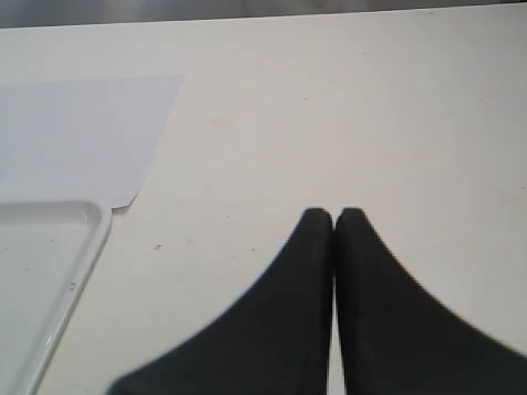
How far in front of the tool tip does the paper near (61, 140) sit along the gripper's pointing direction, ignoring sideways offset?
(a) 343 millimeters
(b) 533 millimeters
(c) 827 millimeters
(a) 343 millimeters
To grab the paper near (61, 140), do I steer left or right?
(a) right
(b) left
(b) left
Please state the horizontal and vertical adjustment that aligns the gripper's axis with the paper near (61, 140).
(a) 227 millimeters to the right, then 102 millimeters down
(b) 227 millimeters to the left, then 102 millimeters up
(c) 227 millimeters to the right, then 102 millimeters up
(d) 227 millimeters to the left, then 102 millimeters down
(d) 227 millimeters to the left, then 102 millimeters down
